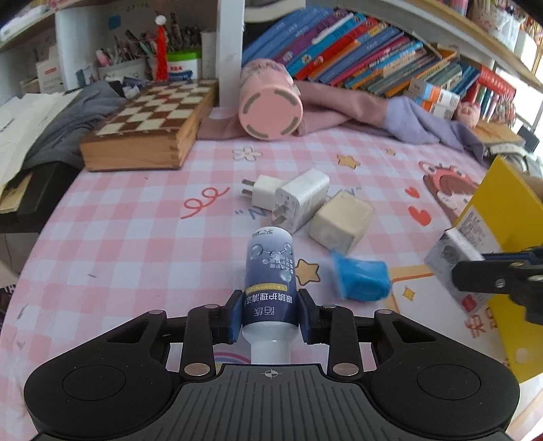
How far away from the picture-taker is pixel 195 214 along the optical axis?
9.56 inches

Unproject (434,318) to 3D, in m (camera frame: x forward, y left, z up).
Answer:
(0.186, -0.146, -0.076)

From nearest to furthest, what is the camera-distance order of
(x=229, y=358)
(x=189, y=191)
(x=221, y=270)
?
1. (x=229, y=358)
2. (x=221, y=270)
3. (x=189, y=191)

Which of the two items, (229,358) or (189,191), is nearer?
(229,358)

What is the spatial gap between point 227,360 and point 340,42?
0.588 metres

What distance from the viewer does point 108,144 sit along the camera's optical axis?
0.829 feet

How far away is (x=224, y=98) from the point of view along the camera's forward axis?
1.392 feet

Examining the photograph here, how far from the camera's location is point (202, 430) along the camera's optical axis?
0.039 m

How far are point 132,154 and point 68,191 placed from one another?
0.349 ft

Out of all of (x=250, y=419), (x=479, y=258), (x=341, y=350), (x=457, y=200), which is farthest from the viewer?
(x=457, y=200)

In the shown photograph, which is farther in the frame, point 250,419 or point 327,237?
point 327,237

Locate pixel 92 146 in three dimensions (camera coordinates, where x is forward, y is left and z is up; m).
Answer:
(0.250, 0.230, 0.113)

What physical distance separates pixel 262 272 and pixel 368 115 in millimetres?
384

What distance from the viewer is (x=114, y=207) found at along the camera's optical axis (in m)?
0.239

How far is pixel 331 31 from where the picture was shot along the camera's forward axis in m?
0.395

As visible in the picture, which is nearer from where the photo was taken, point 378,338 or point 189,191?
point 378,338

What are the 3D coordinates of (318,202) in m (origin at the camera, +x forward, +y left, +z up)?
(0.235, -0.043, 0.030)

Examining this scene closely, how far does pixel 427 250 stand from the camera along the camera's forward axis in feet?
0.788

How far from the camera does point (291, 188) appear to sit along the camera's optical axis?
0.212 m

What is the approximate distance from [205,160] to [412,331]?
0.971 feet

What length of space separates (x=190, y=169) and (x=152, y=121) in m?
0.086

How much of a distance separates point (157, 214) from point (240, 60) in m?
0.330

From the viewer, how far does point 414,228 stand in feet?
0.859
